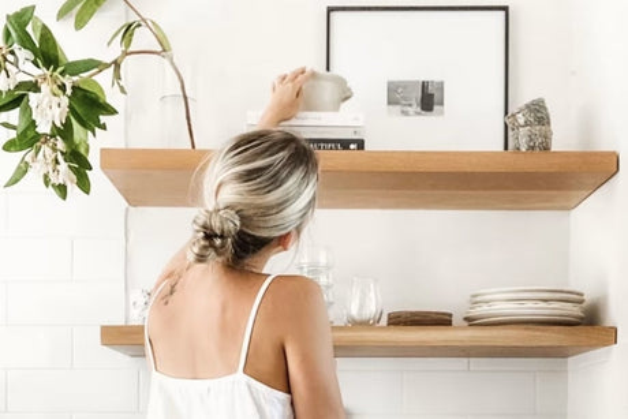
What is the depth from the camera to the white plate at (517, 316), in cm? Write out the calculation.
Edge pixels: (463, 317), (584, 316)
Actual size parallel to the image plane ~ 26.0 cm
Size in pixels = sqrt((584 - 463)**2 + (317 - 316)**2) = 121 px
Focal length ~ 1220 px
Distance from the camera = focal length * actual size / size in pixels = 1220 * 26.0 / 121 = 262.1 cm
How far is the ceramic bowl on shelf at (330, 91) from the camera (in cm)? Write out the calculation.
Edge pixels: (302, 92), (353, 92)
Actual size parallel to the image plane ~ 11.2 cm
Size in pixels = 353 - 302 = 51 px
Distance from the camera = focal length * actual size / size in pixels = 1220 * 11.2 / 51 = 267.9 cm
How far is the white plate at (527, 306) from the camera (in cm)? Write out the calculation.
Edge pixels: (469, 304), (584, 305)
Actual size parallel to the image plane ~ 24.5 cm
Size in pixels = sqrt((584 - 469)**2 + (305 - 304)**2) = 115 px
Distance from the camera = focal length * actual size / size in pixels = 1220 * 24.5 / 115 = 259.9 cm
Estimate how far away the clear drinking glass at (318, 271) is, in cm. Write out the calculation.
Edge pixels: (326, 248), (329, 317)
Actual size parallel to the image plane ~ 15.5 cm
Size in pixels = sqrt((329 - 326)**2 + (317 - 248)**2) = 69 px
Distance from the camera = focal length * actual size / size in pixels = 1220 * 15.5 / 69 = 274.1 cm
